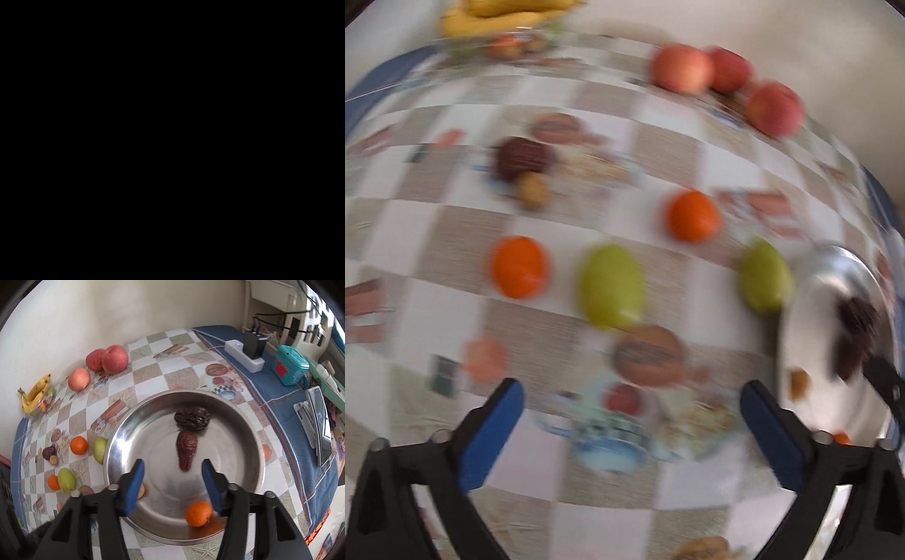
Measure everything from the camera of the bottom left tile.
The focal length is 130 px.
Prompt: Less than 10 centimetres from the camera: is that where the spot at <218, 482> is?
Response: Yes.

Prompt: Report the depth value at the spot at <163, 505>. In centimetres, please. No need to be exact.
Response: Around 17 centimetres.

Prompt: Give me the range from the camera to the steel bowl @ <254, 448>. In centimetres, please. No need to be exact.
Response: Around 16 centimetres.

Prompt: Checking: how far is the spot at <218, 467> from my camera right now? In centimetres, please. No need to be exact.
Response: Around 18 centimetres.

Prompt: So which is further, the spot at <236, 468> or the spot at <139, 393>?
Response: The spot at <139, 393>.

